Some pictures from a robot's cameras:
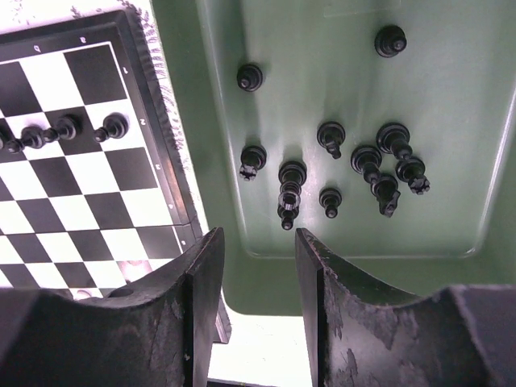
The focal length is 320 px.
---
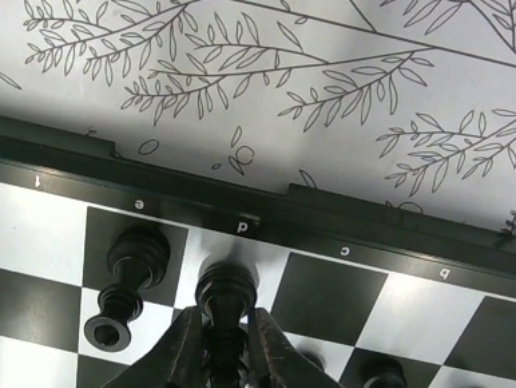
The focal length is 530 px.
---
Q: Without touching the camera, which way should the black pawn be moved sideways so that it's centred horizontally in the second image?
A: right
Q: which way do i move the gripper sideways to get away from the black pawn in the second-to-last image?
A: right
